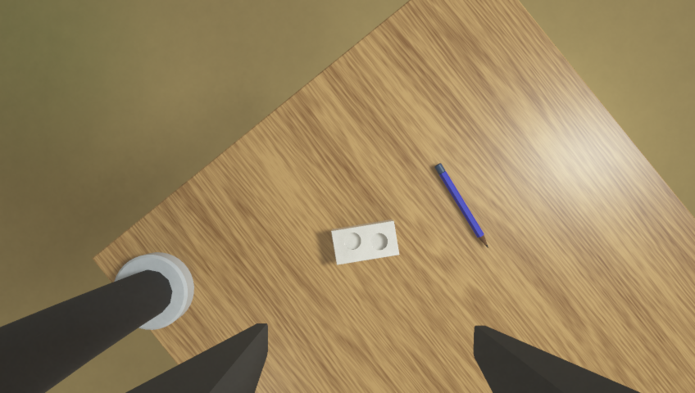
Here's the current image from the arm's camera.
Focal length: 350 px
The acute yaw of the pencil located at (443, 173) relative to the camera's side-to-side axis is 59 deg.
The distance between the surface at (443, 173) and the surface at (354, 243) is 13.6 cm.
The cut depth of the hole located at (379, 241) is 0.7 cm.
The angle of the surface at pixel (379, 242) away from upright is 90 deg.
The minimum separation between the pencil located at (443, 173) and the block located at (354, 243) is 7.7 cm.
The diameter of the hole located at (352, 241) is 2.0 cm.
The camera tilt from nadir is 1 deg.
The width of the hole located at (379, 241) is 2.0 cm.
